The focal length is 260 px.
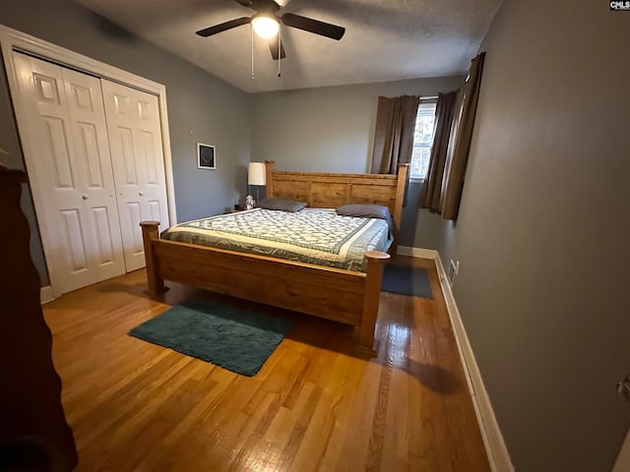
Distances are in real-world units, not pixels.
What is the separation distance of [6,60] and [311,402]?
10.2 ft

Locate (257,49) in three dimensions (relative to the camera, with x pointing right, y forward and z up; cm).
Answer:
(-63, 279, 203)

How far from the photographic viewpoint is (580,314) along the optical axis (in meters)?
0.73

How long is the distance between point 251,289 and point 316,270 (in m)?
0.58

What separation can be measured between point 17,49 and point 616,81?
3.39 m

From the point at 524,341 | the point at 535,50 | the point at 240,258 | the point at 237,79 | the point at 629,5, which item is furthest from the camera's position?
the point at 237,79

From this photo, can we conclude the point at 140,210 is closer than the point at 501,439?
No

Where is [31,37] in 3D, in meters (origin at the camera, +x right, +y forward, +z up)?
(-2.14, 1.94, 1.50)

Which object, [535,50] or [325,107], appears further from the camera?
[325,107]

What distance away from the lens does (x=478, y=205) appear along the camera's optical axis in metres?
1.87

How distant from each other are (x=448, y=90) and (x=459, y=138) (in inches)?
57.2

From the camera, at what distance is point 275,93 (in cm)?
418

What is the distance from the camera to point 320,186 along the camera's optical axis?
389 centimetres

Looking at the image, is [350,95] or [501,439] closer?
[501,439]

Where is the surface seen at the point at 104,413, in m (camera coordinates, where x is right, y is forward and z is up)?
(-1.01, 1.23, -0.86)

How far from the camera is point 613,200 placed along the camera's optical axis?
67 centimetres

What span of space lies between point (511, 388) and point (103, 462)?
168 cm

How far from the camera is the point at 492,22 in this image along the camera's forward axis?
6.93 ft

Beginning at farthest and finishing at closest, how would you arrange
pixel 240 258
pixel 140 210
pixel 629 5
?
pixel 140 210 → pixel 240 258 → pixel 629 5

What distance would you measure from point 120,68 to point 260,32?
1.59 m

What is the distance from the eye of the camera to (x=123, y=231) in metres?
2.80

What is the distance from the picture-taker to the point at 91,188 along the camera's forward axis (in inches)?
96.4

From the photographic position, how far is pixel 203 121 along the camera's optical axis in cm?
355
